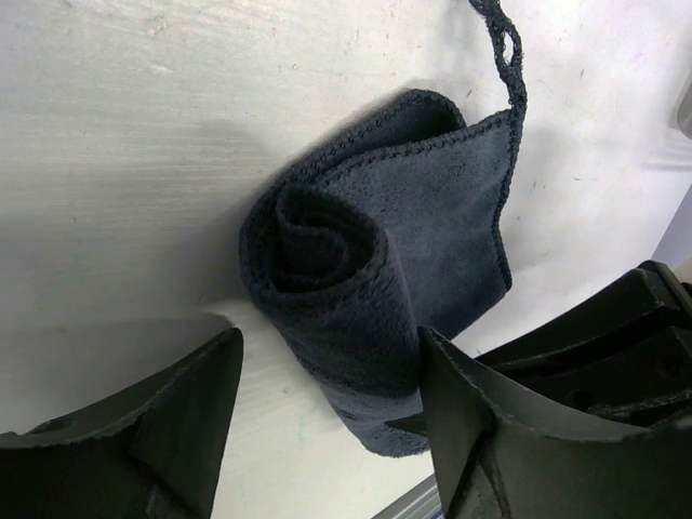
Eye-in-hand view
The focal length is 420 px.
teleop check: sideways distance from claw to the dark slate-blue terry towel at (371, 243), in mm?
right 13mm
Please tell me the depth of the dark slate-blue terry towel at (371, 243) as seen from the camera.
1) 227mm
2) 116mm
2
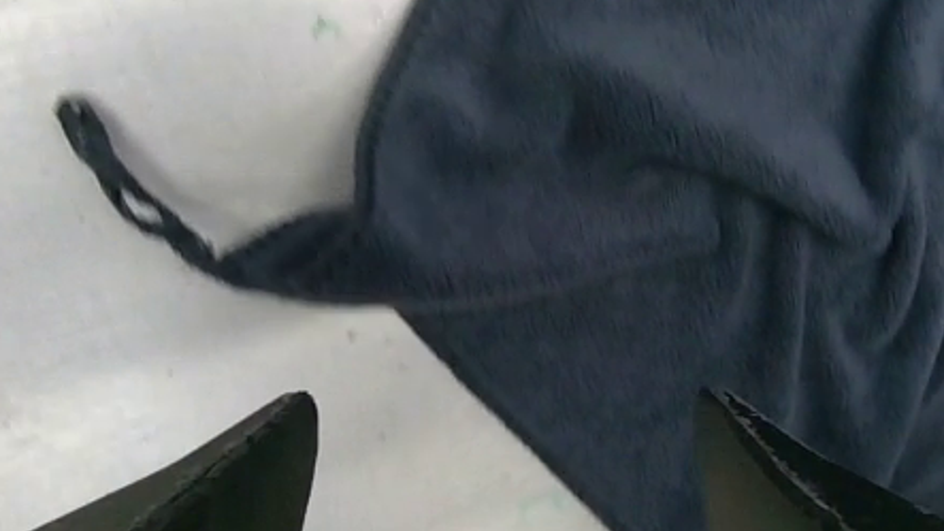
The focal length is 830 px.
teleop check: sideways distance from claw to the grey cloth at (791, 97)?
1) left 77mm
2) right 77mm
2
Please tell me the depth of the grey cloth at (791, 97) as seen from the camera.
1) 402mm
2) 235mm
2
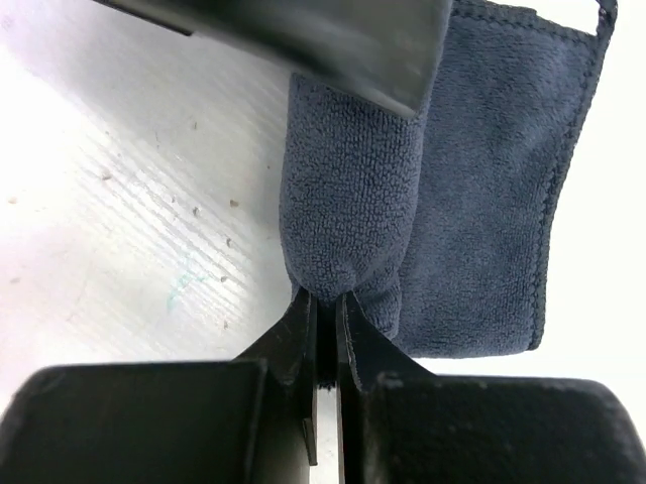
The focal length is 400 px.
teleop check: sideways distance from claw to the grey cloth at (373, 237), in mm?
right 15mm
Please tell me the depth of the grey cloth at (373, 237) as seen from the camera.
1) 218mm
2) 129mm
2
